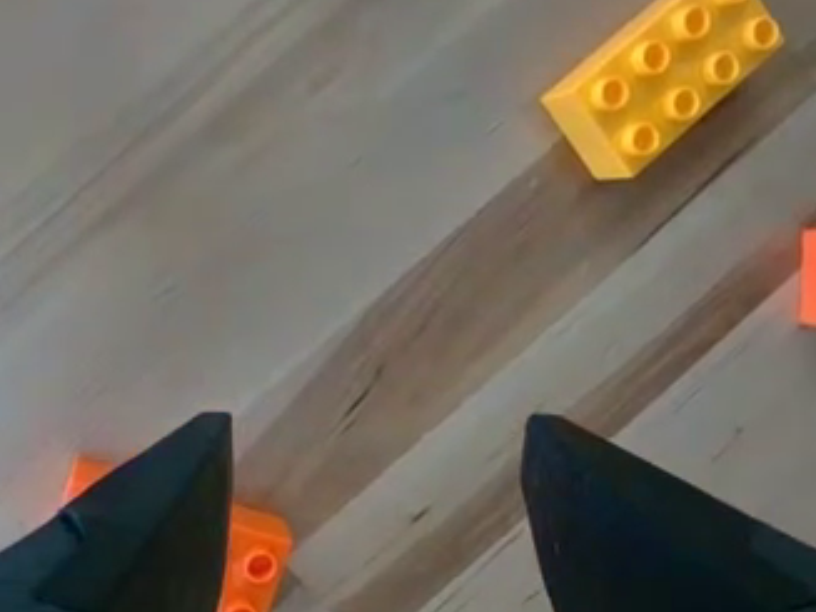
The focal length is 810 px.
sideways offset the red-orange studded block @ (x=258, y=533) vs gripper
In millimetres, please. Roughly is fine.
Measured sideways from the fingers, the position of the red-orange studded block @ (x=258, y=533) is 27 millimeters to the left.

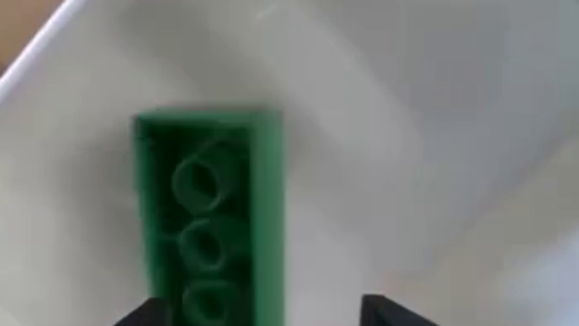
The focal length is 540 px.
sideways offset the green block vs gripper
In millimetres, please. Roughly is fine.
Measured sideways from the fingers, the position of the green block is 15 millimeters to the left.

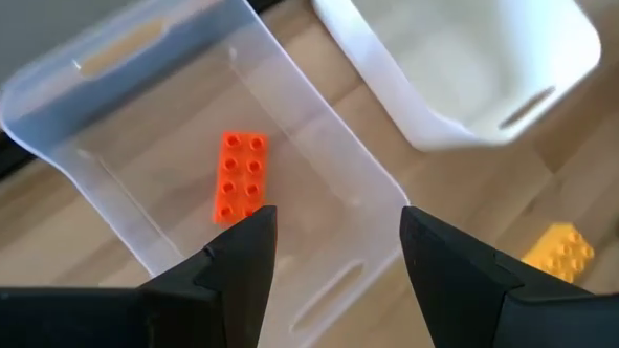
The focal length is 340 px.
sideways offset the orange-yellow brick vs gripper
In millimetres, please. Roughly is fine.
Measured sideways from the fingers, the position of the orange-yellow brick is 194 millimeters to the right.

